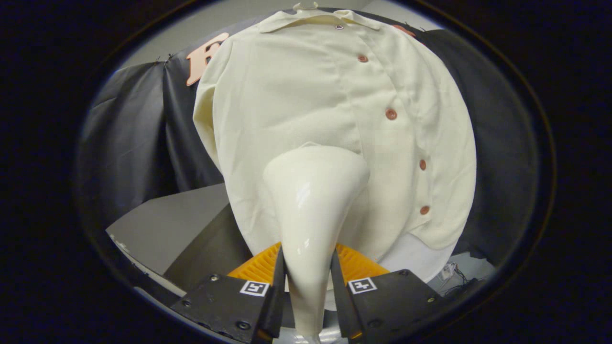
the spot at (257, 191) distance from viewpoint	6.9 in
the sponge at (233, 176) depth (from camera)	not in this picture
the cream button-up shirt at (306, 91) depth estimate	5.8 in
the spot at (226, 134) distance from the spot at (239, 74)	3.7 in
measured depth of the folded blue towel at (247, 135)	not visible
